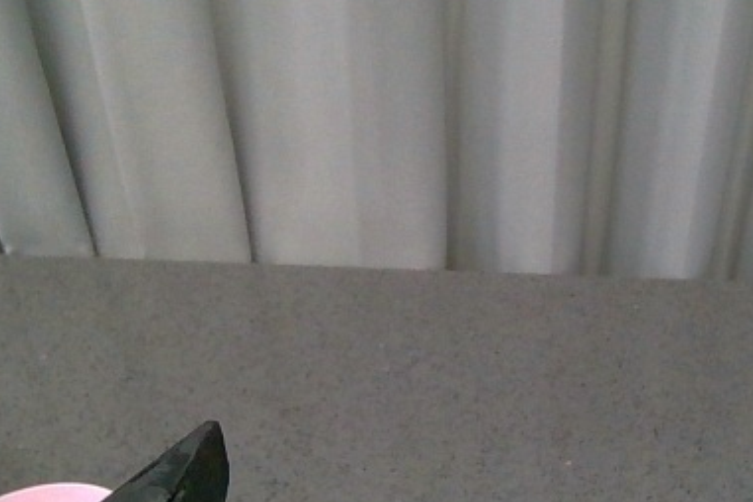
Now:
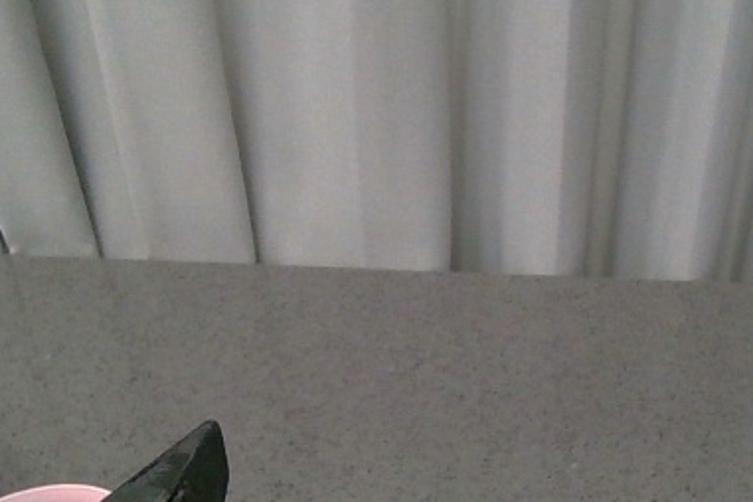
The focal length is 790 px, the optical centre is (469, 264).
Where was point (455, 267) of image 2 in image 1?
[451, 266]
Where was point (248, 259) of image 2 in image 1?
[243, 258]
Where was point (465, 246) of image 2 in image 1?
[461, 244]
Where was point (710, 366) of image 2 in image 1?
[705, 364]
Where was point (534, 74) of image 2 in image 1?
[529, 73]
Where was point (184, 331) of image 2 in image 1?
[180, 330]
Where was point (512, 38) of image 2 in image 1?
[507, 37]
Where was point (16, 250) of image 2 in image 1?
[12, 249]
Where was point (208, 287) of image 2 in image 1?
[204, 287]
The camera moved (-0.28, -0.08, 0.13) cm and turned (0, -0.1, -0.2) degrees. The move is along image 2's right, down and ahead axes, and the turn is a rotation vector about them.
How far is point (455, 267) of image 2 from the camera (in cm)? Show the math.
In image 1: (451, 266)
Lens distortion: small
With the camera's turn undone = (451, 266) rotated by (0, 0.1, 0.2) degrees = (452, 266)
Shift in x = 452 − 455 = -3 px, too small to triangulate
Estimated depth ≈ 73.3 cm
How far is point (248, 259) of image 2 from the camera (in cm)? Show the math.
In image 1: (243, 258)
Lens distortion: small
With the camera's turn undone = (243, 258) rotated by (0, 0.1, 0.2) degrees = (245, 257)
Shift in x = 245 − 248 = -3 px, too small to triangulate
Estimated depth ≈ 72.1 cm
